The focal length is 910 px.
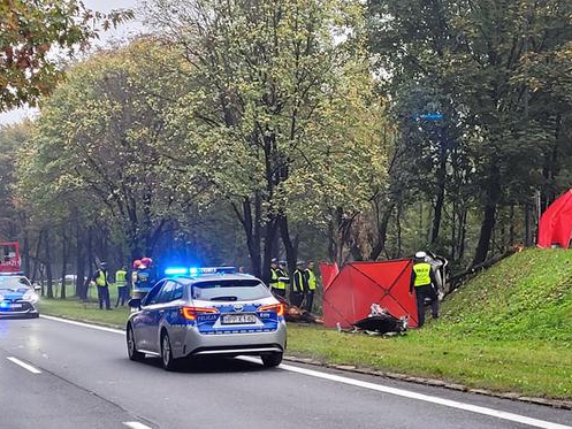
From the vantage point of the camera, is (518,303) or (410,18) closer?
(518,303)

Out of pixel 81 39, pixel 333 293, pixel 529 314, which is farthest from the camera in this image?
pixel 333 293

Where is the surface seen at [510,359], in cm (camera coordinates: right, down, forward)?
(354, 229, 1423)

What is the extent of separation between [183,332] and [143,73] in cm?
2721

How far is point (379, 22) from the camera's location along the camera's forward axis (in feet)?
117

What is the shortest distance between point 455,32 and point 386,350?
19.9 metres

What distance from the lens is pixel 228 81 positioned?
29.6 m

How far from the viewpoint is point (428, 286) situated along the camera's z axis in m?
22.0

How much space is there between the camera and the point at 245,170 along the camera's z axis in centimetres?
2896

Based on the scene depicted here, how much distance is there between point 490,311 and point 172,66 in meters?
16.8

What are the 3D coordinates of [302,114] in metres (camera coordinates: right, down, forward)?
(0.53, -3.31, 30.00)

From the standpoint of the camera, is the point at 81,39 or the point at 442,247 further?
the point at 442,247

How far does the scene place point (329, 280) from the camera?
26.7 meters

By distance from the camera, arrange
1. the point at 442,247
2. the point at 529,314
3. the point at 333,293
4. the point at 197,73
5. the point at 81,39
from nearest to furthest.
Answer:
the point at 81,39 → the point at 529,314 → the point at 333,293 → the point at 197,73 → the point at 442,247

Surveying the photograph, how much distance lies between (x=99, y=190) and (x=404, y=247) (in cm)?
1696

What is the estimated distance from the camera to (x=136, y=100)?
40.6m

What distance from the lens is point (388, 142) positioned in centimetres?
4256

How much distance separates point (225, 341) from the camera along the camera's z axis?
14015 mm

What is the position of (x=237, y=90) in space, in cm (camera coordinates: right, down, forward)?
(-153, -393, 2883)

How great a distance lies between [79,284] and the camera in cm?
6644

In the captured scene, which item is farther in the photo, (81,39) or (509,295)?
(509,295)

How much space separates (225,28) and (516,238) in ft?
67.0

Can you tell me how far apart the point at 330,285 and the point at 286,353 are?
8.68 m
